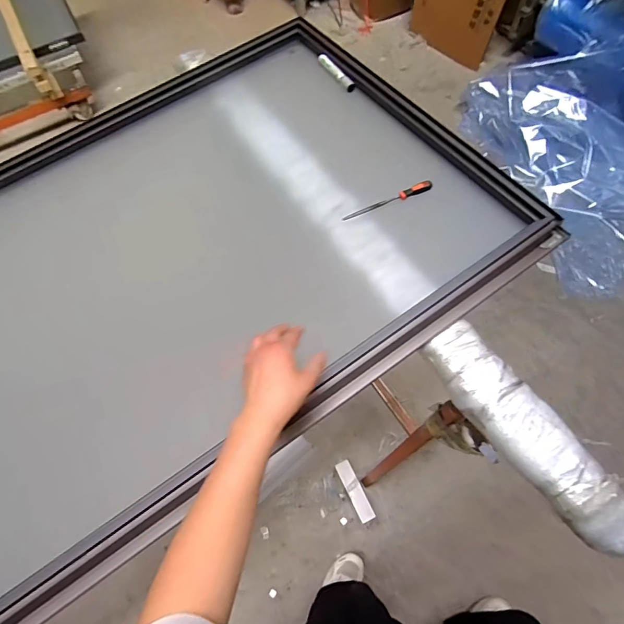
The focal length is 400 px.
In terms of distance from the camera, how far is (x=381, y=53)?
2160mm

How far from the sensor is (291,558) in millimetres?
1276

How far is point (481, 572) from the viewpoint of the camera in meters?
1.193

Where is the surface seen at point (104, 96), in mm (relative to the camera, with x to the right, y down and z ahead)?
(-1219, -1262, 2339)

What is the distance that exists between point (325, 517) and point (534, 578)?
632 mm

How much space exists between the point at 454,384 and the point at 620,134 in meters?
1.719

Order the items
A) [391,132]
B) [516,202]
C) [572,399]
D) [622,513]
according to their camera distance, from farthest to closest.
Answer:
[572,399], [391,132], [516,202], [622,513]

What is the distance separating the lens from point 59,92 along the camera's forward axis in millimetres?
2077

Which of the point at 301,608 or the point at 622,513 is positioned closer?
the point at 622,513

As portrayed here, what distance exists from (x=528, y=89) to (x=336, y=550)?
202.7 cm

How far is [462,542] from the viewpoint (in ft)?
4.044

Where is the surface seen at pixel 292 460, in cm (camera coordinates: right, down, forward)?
(-6.4, 49.7, 133.0)

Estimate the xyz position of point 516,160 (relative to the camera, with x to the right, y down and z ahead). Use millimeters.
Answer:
(904, -669, 1760)

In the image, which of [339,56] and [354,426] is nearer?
[339,56]

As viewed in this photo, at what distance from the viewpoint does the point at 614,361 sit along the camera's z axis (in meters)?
1.446

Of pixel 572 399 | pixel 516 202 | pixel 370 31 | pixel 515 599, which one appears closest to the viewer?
pixel 516 202

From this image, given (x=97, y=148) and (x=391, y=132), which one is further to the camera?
(x=97, y=148)

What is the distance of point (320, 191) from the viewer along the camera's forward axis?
73.6 cm

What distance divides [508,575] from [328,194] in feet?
4.021

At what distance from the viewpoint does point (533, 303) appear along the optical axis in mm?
1522

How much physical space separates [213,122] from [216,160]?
9.1 cm

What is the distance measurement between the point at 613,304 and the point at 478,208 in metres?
1.197

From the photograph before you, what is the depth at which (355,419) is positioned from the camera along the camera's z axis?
4.539ft
